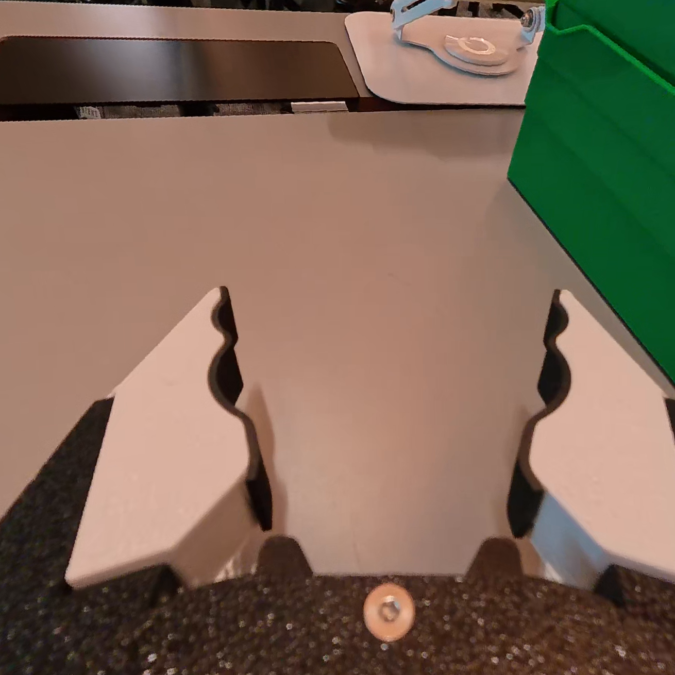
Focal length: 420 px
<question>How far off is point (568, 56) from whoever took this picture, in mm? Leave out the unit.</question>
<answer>192</answer>
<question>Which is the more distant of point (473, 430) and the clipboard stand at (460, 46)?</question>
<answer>clipboard stand at (460, 46)</answer>
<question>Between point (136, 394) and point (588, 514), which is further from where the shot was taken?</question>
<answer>point (136, 394)</answer>
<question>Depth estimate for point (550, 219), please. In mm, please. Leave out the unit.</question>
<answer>242</answer>
